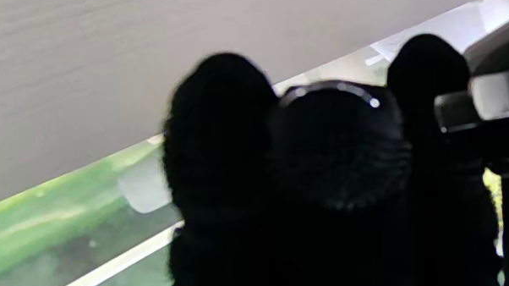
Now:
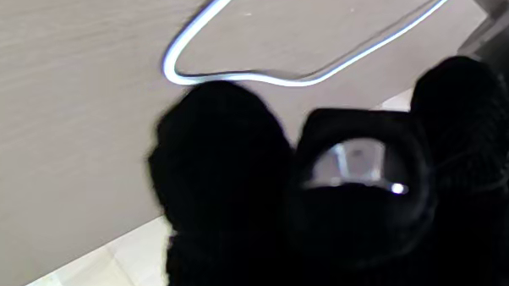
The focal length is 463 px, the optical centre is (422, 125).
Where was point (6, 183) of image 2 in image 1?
out of view
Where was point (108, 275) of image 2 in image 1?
hidden
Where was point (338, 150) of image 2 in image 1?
moved
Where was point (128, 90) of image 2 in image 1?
out of view
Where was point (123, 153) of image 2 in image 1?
out of view
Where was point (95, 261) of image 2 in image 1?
hidden
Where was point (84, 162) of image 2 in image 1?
out of view
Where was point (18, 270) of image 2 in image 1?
hidden
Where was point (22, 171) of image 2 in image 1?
out of view
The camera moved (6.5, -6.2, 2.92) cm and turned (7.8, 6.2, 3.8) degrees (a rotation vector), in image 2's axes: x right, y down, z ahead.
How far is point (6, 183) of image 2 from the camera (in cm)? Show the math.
Match in image 1: out of view, so can't triangulate
Estimated depth ~ 20.4 cm
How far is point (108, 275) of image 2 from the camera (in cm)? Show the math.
Match in image 1: hidden, so can't triangulate
Estimated depth ~ 43.4 cm
